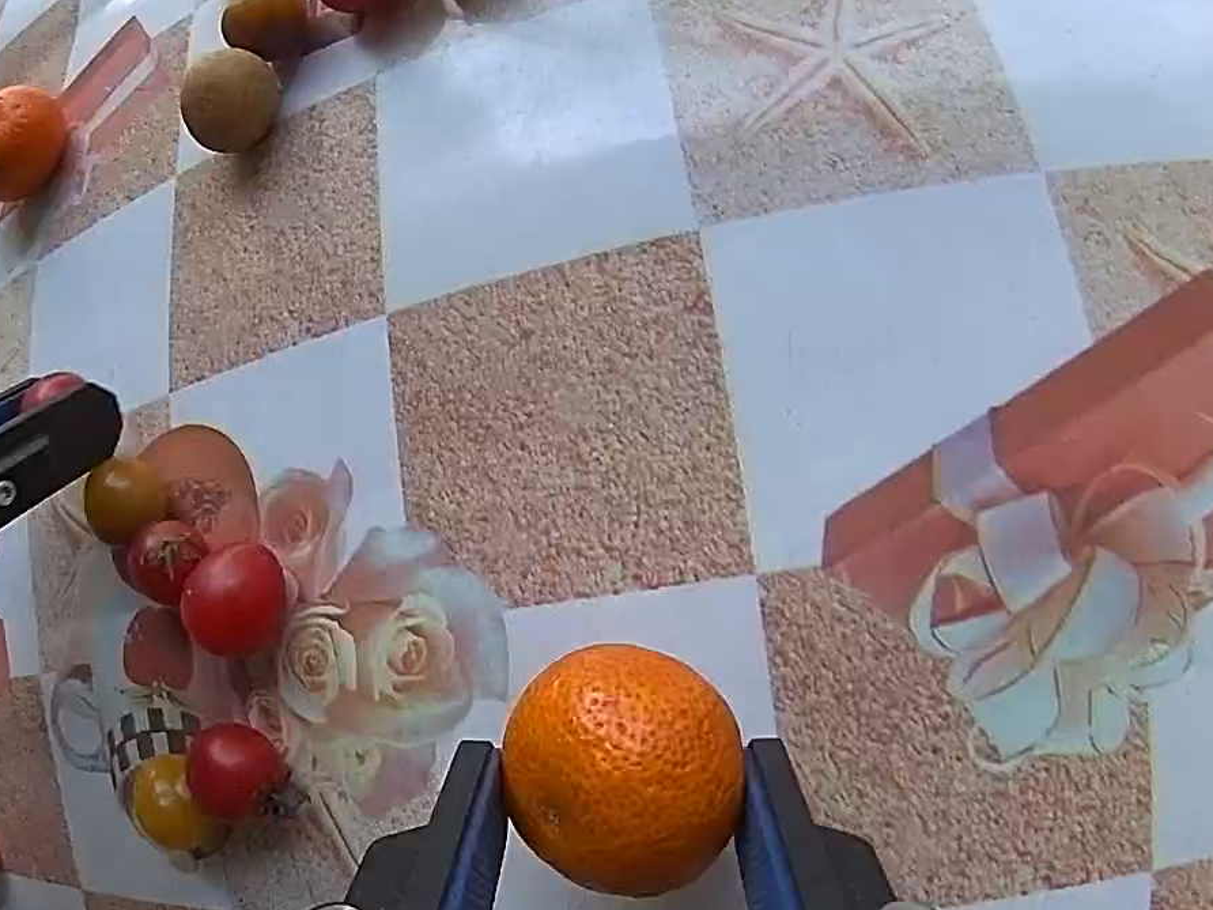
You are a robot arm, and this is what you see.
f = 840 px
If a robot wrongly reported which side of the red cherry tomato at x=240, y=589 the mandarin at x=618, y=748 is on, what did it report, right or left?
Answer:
left
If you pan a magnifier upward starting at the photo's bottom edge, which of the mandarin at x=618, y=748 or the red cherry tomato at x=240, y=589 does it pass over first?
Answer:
the mandarin
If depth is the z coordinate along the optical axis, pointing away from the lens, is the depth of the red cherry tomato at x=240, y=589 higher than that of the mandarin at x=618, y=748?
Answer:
yes
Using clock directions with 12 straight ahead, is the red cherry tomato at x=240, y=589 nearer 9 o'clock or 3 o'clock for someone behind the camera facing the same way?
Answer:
9 o'clock
